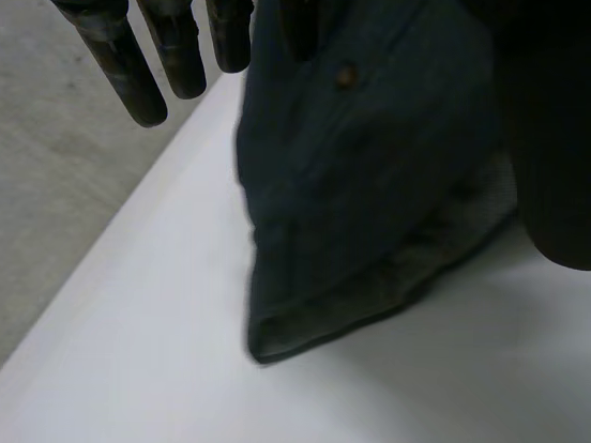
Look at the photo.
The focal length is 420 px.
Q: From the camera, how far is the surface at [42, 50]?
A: About 22.6 inches
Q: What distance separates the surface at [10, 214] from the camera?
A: About 21.9 inches
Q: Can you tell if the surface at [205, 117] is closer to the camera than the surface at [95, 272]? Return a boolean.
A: False
